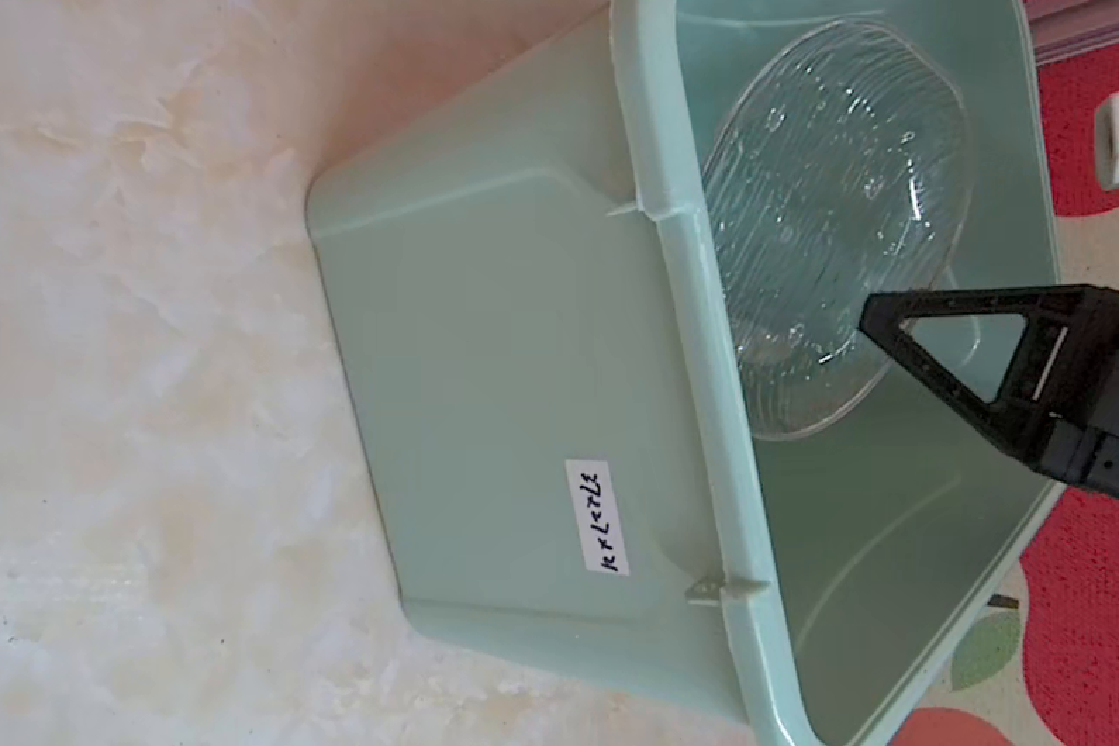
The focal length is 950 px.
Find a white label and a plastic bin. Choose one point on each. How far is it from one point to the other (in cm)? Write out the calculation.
White label: pixel (593, 484), depth ≈ 31.5 cm
Plastic bin: pixel (677, 560), depth ≈ 29.5 cm
Gap across the image ≈ 3.1 cm
Depth gap = 31.5 − 29.5 = 2.0 cm
Distance = √(gap across the image² + depth gap²) = √(3.1² + 2.0²) = 3.7 cm
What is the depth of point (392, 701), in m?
0.417
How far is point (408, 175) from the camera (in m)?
0.344
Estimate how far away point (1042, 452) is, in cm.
34.1
